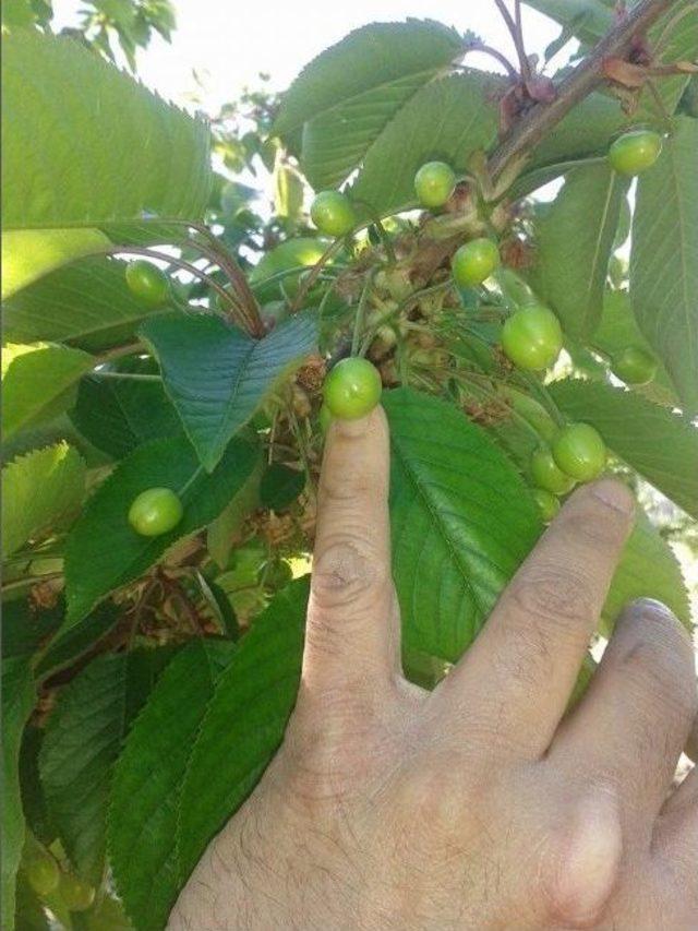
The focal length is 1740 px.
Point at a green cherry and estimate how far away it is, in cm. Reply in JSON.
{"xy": [352, 389], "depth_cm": 44.4}
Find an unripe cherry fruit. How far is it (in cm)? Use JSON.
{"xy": [532, 337], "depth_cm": 47.9}
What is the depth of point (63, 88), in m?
0.387
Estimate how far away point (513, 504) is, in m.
0.479
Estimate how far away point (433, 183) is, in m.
0.489
